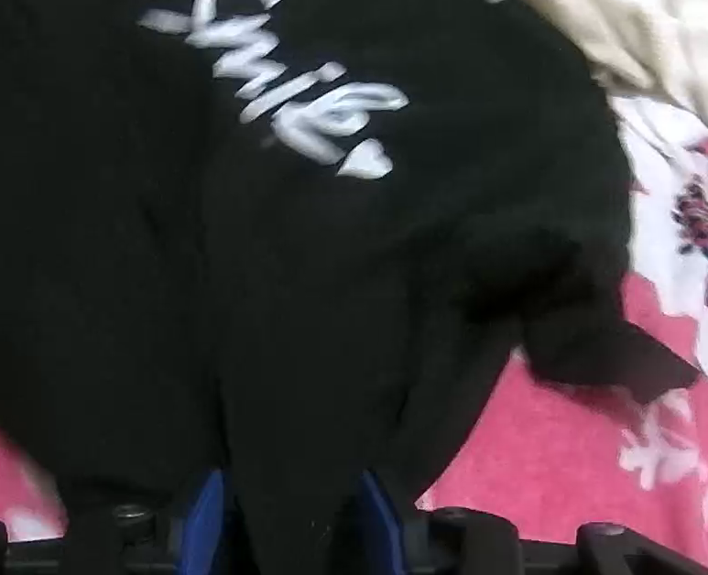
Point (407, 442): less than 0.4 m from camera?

yes

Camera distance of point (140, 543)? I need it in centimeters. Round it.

9 cm

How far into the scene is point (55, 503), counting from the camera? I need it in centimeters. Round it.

17 cm

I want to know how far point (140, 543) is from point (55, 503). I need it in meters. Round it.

0.10 m

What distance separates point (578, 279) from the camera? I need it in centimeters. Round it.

26 cm

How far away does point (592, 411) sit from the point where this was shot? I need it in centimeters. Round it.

27 cm

